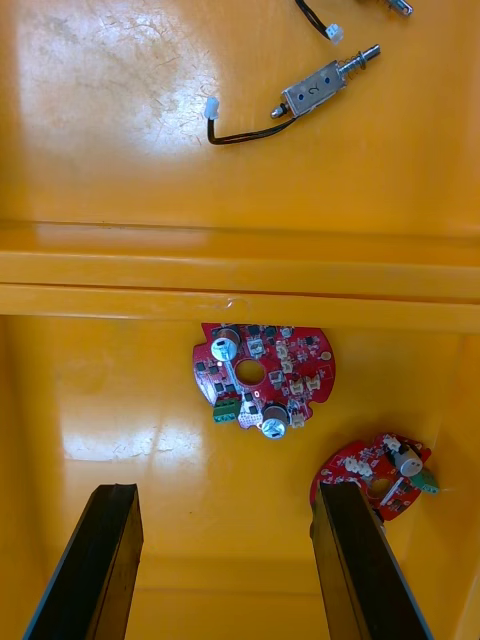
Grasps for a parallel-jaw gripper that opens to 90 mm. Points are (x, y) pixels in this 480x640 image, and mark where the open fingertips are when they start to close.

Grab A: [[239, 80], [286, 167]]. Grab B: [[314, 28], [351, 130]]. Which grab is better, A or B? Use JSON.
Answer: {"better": "B", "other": "slips"}

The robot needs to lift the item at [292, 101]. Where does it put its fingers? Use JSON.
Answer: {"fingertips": [[305, 54], [338, 119]]}

